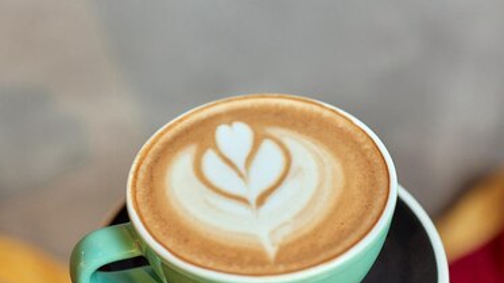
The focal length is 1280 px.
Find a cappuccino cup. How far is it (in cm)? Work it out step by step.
Position in the image: (248, 213)
Edge pixels: (70, 270), (394, 167)
Apparent span = √((394 − 70)² + (270 − 167)²) = 340 px
Real span ≈ 13.0 cm
Depth = focal length × real span / apparent span = 1280 × 13.0 / 340 = 48.9 cm
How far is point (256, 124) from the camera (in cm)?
52.8
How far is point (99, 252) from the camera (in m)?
0.488
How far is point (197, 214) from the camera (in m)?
0.487
